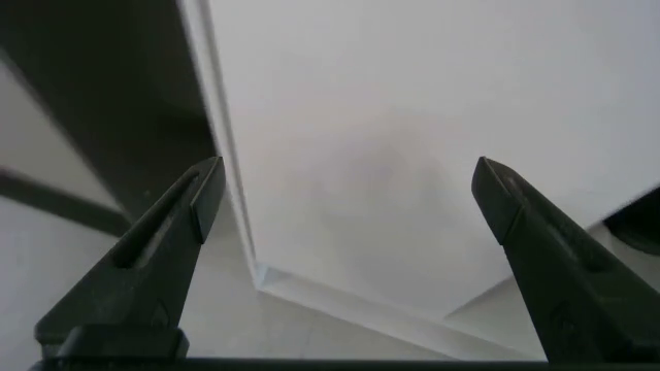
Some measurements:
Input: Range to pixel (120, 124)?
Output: about 30.4 centimeters
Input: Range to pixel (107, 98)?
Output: about 28.0 centimeters
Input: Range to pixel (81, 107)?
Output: about 26.7 centimeters
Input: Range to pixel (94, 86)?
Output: about 26.6 centimeters
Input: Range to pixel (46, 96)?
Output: about 24.5 centimeters
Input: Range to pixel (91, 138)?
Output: about 28.7 centimeters
